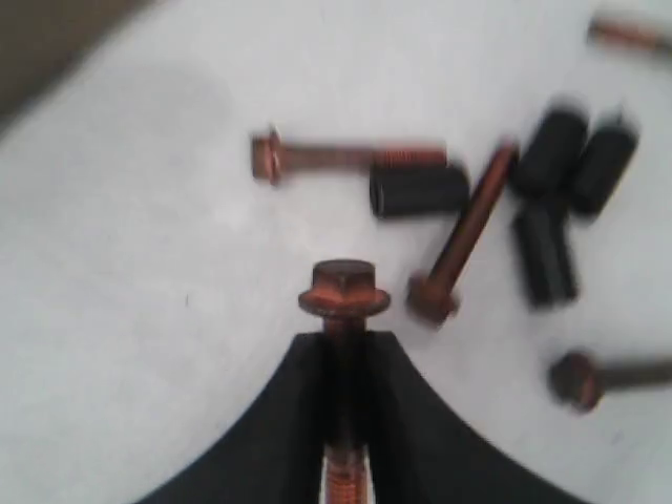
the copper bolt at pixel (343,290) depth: 10.2 centimetres
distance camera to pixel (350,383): 10.5 centimetres
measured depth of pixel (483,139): 16.9 centimetres
